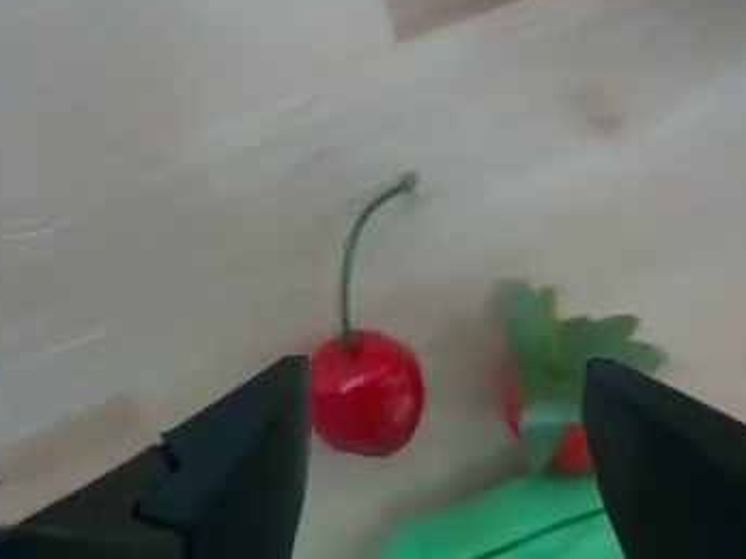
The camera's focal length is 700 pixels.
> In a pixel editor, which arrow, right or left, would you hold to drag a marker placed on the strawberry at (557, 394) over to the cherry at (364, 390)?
Left.
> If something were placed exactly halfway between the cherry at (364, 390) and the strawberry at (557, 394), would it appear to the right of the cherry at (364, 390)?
Yes.
